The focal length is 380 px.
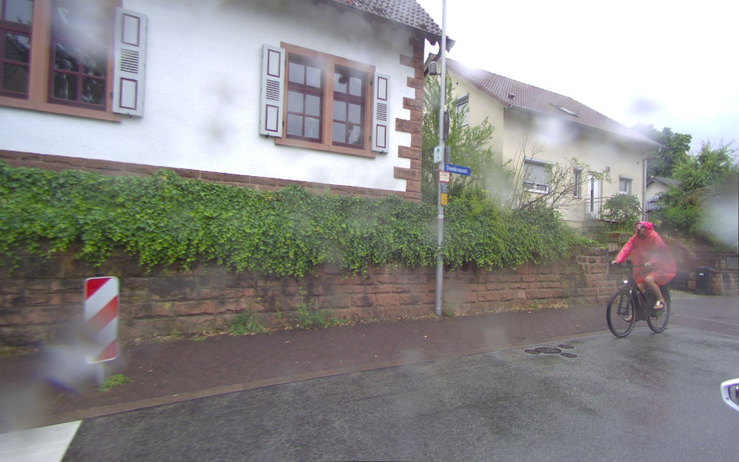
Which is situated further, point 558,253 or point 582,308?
point 558,253

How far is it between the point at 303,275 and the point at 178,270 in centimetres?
178

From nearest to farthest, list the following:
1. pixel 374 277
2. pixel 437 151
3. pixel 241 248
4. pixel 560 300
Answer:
pixel 241 248 < pixel 374 277 < pixel 437 151 < pixel 560 300

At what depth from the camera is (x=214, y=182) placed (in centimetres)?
565

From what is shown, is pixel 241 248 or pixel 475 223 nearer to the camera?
pixel 241 248

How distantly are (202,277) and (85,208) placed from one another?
63.3 inches

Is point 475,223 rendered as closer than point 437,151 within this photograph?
No

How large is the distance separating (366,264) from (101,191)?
155 inches

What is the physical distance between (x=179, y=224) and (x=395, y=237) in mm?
3458

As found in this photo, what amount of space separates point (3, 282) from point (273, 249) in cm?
312

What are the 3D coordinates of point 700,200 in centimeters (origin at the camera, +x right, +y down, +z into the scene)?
(1541, -152, 1780)

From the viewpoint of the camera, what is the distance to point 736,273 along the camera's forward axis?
1361 centimetres

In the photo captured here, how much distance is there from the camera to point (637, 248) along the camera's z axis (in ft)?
21.8

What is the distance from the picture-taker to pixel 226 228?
216 inches

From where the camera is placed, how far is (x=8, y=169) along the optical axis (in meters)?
4.60

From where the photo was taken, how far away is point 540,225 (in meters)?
8.59

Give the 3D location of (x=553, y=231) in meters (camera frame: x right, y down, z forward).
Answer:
(4.23, -0.05, 8.82)

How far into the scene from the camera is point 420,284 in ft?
23.2

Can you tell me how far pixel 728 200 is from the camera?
17822 millimetres

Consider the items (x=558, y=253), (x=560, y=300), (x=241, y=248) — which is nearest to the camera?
(x=241, y=248)

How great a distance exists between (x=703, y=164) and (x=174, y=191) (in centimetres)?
2750

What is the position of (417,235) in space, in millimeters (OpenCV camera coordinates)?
(822, 22, 6934)

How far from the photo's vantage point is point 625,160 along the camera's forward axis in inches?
743
